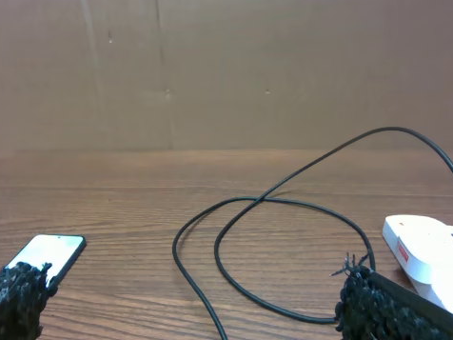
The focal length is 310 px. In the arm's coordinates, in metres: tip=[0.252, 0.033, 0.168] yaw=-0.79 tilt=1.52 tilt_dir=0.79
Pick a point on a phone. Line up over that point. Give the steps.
Phone: at (54, 249)
Where the gripper would land: below the image
Gap right in the image ~ -0.194 m
Gap up in the image ~ 0.223 m
Image right, in the arm's axes = (cos(yaw), sin(yaw)) = (cos(-0.79), sin(-0.79)) = (0.704, -0.710)
Image up, in the arm's axes = (-sin(yaw), cos(yaw)) = (0.710, 0.704)
Move = gap right * image right + gap up * image up = -0.194 * (0.704, -0.710) + 0.223 * (0.710, 0.704) = (0.022, 0.295) m
Goal = tip + move = (0.252, 0.033) + (0.022, 0.295) = (0.274, 0.328) m
Distance to move = sqrt(0.022**2 + 0.295**2) = 0.296 m
Lined up already (within 0.02 m)? 0.296 >= 0.02, so no
